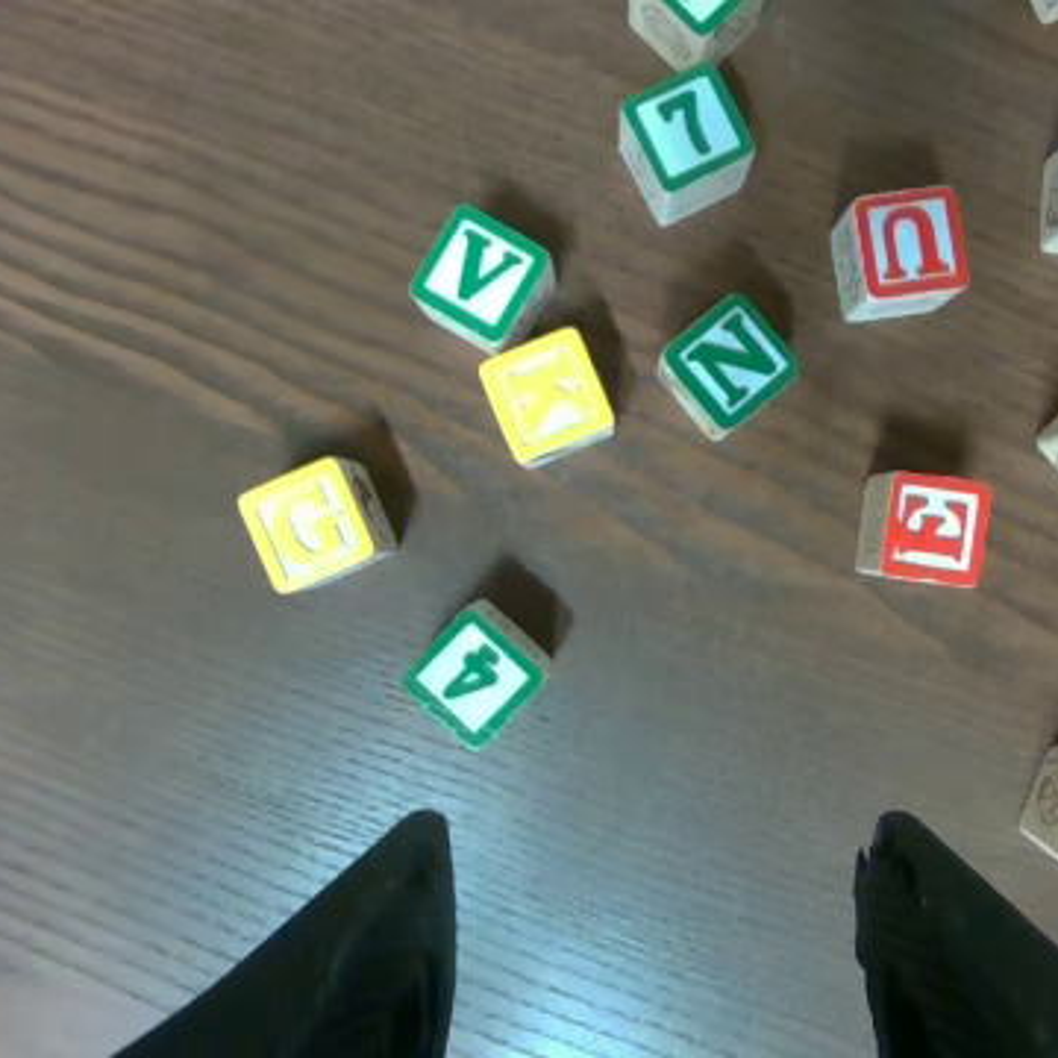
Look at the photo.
Say the depth of the green block near [477, 677]. Tell me briefly.
Answer: I'd estimate 10.5 inches.
Set the gripper width for the green block near [477, 677]: how wide is it? Tell me briefly.
Answer: Roughly 1.3 inches.
